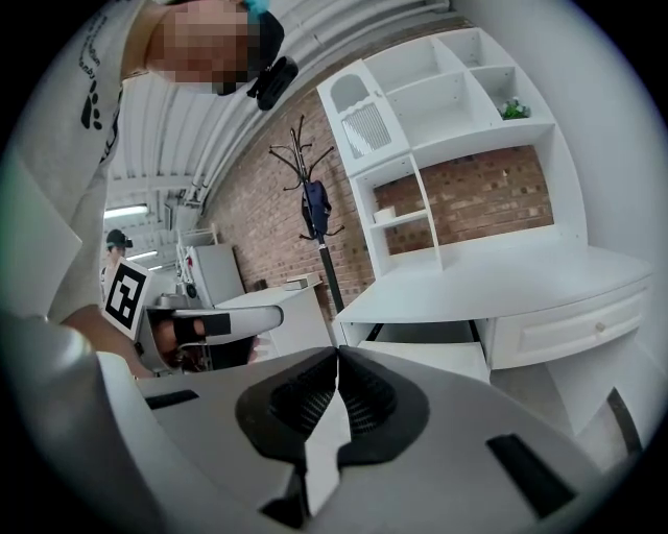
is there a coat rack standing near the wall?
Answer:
yes, there's a dark one
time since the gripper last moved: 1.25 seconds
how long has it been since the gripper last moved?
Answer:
it's been 1.25 seconds since the gripper last moved.
Let me know the depth of the point near (428,350). Reply in plain English.
Answer:
Roughly 0.350 m from the viewpoint.
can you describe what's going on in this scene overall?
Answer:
it's a wide fisheye view of an indoor space with brick walls, a white ceiling and a white desk with shelves above it. a gripper fills the bottom of the view, and a person with a blurred face leans in at the upper left. there's also a black and white square marker on the left and another person further back.
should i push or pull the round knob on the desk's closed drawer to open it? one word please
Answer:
pull
please estimate depth for the spot at pixel (408,245)
Reply in plain English.
Answer:
It's about 0.907 m away.
Please compare the spot at pixel (331,141) and the spot at pixel (272,228) and say which is nearer to the camera. Reply in plain English.
Answer:
The nearer one is the spot at pixel (331,141).
